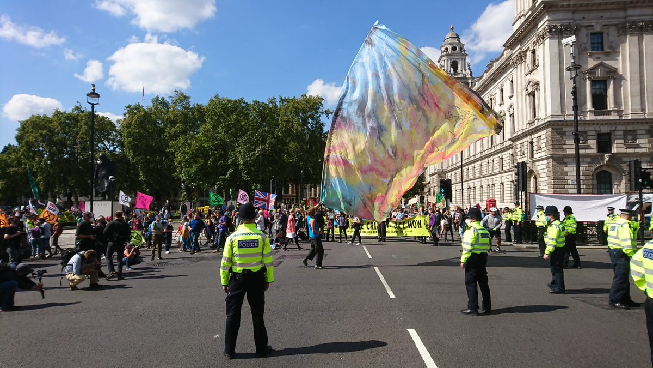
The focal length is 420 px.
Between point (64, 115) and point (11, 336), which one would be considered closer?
point (11, 336)

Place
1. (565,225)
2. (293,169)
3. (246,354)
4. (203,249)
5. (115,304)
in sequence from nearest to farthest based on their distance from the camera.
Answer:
1. (246,354)
2. (115,304)
3. (565,225)
4. (203,249)
5. (293,169)

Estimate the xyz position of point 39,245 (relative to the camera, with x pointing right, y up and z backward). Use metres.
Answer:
(-11.03, -2.36, -16.02)

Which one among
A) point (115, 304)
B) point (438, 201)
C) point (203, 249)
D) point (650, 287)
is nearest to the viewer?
point (650, 287)

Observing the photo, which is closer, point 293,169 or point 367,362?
point 367,362

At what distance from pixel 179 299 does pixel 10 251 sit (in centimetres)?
760

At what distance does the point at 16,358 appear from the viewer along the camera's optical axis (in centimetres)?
507

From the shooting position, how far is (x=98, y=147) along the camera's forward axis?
6084 cm

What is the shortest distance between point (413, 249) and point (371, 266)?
5805 millimetres

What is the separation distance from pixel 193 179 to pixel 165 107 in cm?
1896

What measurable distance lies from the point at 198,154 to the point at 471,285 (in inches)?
1730

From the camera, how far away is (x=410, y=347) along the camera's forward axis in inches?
205

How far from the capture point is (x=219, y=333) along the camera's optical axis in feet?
19.4

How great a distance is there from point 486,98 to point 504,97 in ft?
30.7

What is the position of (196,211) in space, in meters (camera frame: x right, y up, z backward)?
(-6.05, -1.26, -19.33)

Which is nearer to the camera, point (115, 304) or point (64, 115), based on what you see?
point (115, 304)

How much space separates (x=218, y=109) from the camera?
163 feet

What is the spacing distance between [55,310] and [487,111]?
31.5ft

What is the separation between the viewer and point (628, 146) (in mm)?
40750

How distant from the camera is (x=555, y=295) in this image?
27.4 feet

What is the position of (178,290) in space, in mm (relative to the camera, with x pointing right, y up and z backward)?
(-3235, -2336, -9125)

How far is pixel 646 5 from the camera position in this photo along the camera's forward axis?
40469 millimetres

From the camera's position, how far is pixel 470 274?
695 centimetres
